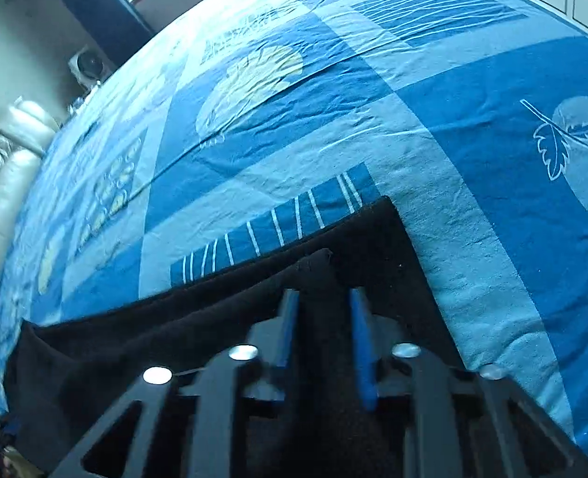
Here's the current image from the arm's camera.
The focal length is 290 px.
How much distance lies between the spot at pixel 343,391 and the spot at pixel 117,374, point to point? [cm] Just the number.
16
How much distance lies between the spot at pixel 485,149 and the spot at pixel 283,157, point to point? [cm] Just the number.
11
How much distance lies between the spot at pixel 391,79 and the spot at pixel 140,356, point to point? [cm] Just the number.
24
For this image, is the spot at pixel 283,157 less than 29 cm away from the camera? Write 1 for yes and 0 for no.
1
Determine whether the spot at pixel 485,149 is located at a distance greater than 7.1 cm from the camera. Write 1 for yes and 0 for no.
1
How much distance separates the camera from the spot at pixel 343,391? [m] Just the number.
0.09
